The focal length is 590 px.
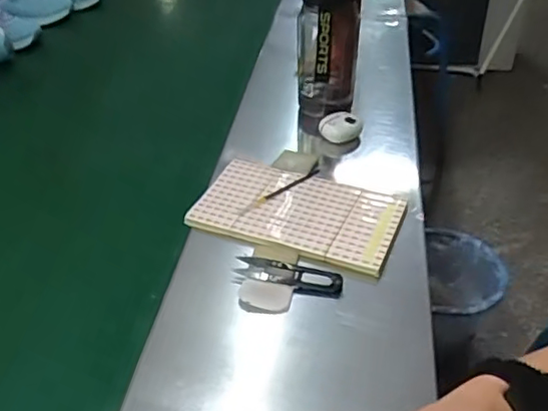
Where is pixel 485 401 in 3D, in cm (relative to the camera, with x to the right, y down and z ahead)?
(10.4, 9.7, 30.0)

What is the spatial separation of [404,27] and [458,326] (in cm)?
58.2

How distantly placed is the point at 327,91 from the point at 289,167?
0.514 ft

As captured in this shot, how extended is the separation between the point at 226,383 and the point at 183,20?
1.262 meters

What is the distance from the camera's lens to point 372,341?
51.7 cm

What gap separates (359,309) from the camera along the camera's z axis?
542 millimetres

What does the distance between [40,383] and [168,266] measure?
0.581ft

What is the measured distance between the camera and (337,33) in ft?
2.465

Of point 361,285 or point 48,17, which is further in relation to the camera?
point 48,17

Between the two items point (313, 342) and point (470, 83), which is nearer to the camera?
point (313, 342)

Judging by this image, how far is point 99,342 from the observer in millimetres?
525

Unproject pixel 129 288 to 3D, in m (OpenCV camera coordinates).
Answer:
(-0.147, 0.084, 0.596)

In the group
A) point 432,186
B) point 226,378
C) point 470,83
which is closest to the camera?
point 226,378

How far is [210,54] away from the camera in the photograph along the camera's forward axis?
161.8 centimetres

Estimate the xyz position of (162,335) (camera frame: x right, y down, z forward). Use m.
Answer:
(-0.096, 0.112, 0.507)

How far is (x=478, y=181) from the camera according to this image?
1.866 meters

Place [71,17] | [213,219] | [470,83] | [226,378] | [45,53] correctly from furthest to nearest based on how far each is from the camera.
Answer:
[470,83] → [71,17] → [45,53] → [213,219] → [226,378]

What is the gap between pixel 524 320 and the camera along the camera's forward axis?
58.45 inches

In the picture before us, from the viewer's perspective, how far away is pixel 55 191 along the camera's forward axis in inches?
32.17

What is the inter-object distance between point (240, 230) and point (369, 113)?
0.300 meters

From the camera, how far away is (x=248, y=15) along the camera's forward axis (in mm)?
1532

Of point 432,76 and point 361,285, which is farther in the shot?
point 432,76
